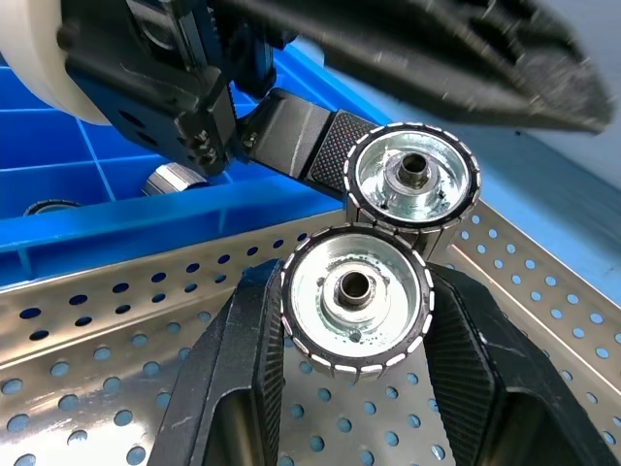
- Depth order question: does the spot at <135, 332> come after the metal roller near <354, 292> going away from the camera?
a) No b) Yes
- b
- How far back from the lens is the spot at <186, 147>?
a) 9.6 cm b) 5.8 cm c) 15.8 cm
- a
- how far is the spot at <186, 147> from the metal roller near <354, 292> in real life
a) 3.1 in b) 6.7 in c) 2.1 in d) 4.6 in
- c
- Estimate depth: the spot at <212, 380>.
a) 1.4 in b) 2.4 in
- b
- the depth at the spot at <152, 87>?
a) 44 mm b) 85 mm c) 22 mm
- b
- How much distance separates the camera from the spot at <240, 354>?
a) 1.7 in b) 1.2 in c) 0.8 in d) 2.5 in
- d
